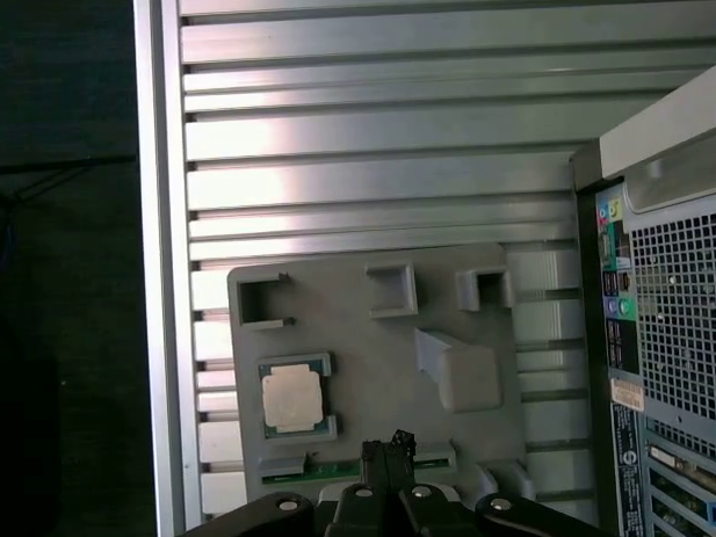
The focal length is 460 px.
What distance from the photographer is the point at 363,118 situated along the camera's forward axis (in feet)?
1.214

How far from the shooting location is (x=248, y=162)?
0.369m

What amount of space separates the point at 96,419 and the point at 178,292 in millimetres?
1043

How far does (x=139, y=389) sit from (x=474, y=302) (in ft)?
3.652

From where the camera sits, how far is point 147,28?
1.218 ft

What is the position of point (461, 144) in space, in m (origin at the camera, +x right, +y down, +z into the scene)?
(0.083, -0.099, 0.369)

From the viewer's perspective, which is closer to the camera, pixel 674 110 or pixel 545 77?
pixel 674 110

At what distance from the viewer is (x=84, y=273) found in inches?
47.31

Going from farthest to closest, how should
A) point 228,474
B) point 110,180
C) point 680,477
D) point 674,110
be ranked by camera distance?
point 110,180 > point 228,474 > point 680,477 > point 674,110

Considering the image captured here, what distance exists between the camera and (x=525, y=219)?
14.47 inches

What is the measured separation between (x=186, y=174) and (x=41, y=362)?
1090mm

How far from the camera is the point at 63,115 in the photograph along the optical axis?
123.0 cm

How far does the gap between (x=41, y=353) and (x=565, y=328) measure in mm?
1307

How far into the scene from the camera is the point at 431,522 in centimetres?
9.7

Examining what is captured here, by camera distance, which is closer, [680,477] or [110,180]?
[680,477]

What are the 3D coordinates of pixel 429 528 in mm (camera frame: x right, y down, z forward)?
(15, 54, 94)

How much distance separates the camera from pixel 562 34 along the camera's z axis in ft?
1.222

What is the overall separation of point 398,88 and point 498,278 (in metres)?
0.171

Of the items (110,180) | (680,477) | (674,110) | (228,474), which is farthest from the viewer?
(110,180)

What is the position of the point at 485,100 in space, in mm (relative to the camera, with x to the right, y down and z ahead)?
(103, -135, 371)

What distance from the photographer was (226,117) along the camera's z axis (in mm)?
371

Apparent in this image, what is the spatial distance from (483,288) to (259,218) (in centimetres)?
18.3
